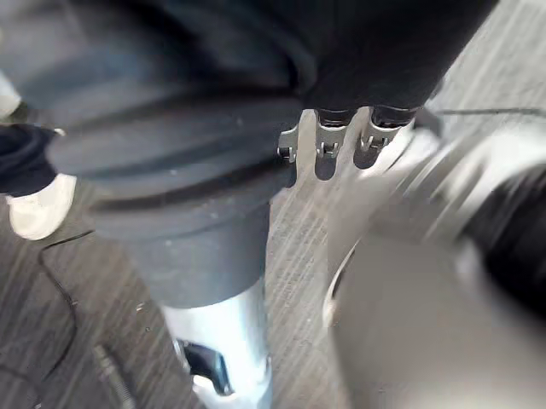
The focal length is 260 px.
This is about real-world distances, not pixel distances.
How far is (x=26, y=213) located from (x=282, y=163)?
931mm

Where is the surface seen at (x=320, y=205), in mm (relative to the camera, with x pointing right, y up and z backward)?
(131, 23, -635)

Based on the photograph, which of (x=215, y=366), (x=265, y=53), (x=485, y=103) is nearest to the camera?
(x=265, y=53)

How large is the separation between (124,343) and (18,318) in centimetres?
34.2

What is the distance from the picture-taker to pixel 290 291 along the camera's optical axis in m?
0.671

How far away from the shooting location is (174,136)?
48 mm

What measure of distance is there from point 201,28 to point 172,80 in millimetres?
10

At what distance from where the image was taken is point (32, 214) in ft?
2.327

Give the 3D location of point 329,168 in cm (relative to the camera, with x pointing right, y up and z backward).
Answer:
(4.3, 3.2, -17.7)

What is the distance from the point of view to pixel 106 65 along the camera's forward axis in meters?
0.043

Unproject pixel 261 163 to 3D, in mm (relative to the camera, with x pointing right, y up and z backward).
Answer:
(-1, 12, -61)

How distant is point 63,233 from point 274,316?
2.065 feet

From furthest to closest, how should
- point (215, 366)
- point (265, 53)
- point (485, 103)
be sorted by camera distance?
1. point (485, 103)
2. point (215, 366)
3. point (265, 53)

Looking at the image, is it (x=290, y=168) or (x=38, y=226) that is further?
(x=38, y=226)

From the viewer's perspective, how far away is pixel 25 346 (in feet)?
2.520

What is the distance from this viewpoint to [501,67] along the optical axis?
488 millimetres

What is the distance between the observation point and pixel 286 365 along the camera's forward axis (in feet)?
2.284

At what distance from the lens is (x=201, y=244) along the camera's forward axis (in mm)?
60

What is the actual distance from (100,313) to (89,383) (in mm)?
229

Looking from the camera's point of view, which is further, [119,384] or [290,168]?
[119,384]

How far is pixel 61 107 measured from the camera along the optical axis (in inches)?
1.90

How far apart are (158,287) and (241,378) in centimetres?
4.2

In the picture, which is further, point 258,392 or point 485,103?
point 485,103
